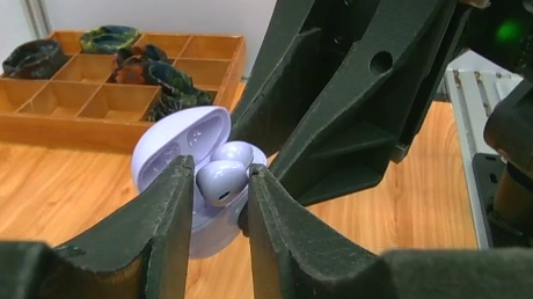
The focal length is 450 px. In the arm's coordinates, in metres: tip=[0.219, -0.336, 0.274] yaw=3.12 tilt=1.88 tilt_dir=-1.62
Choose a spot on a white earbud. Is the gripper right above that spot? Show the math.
White earbud: pixel (221, 181)
Going straight down, the gripper lands at: (218, 172)
Offset right in the image: about 0.001 m
Offset up in the image: about -0.003 m
Image right, in the arm's axes = (cos(yaw), sin(yaw)) = (cos(3.12), sin(3.12)) = (-1.000, 0.022)
Image up, in the arm's axes = (-sin(yaw), cos(yaw)) = (-0.022, -1.000)
Move = offset right * image right + offset up * image up = 0.001 * (-1.000, 0.022) + (-0.003) * (-0.022, -1.000) = (-0.001, 0.003) m
Goal = tip + move = (0.219, -0.336) + (-0.001, 0.003) = (0.218, -0.333) m
Distance to move = sqrt((-0.001)^2 + 0.003^2) = 0.003 m
Lined up (within 0.02 m)? 0.003 < 0.02, so yes
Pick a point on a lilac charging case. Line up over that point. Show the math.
Lilac charging case: pixel (196, 131)
Going straight down, the gripper lands at: (218, 172)
Offset right in the image: about -0.008 m
Offset up in the image: about 0.020 m
Image right, in the arm's axes = (cos(yaw), sin(yaw)) = (cos(3.12), sin(3.12)) = (-1.000, 0.022)
Image up, in the arm's axes = (-sin(yaw), cos(yaw)) = (-0.022, -1.000)
Move = offset right * image right + offset up * image up = -0.008 * (-1.000, 0.022) + 0.020 * (-0.022, -1.000) = (0.008, -0.020) m
Goal = tip + move = (0.219, -0.336) + (0.008, -0.020) = (0.227, -0.356) m
Distance to move = sqrt(0.008^2 + (-0.020)^2) = 0.022 m
Lined up to begin with (within 0.02 m)? 0.022 >= 0.02, so no
